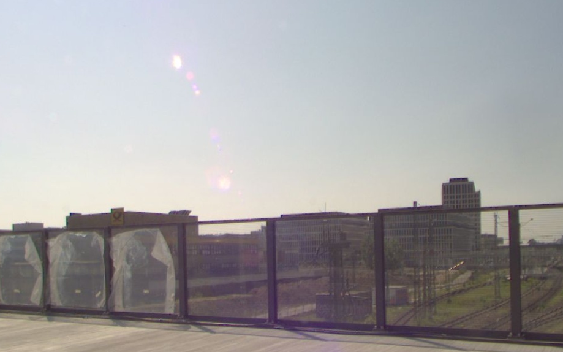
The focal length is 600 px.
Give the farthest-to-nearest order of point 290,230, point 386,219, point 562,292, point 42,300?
1. point 42,300
2. point 290,230
3. point 386,219
4. point 562,292

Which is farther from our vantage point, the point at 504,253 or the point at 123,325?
the point at 123,325

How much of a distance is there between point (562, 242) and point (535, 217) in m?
0.49

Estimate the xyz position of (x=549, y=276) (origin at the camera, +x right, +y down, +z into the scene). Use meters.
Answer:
(3.63, 1.32, 8.19)

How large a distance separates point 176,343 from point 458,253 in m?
4.34

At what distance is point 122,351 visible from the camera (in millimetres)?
8000

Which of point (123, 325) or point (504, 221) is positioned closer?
point (504, 221)

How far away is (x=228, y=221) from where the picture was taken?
10998 mm

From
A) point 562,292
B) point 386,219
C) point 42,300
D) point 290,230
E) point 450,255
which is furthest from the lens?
point 42,300

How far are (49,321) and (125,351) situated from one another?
172 inches

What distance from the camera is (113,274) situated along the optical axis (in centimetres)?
1245

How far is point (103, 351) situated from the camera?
26.7ft

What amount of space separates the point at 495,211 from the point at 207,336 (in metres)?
4.68

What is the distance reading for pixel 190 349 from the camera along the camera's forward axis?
8.07 metres

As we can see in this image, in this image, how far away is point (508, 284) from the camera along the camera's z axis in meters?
8.51

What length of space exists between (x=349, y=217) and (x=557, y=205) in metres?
3.05

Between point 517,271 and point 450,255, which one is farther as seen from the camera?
point 450,255

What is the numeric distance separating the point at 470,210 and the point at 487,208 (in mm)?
233

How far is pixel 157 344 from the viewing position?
857 cm

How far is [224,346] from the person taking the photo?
8361mm

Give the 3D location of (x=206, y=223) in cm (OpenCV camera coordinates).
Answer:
(-142, 87, 1126)

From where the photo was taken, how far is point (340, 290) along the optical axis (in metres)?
23.9

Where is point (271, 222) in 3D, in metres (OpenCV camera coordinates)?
(-0.17, 0.79, 10.45)
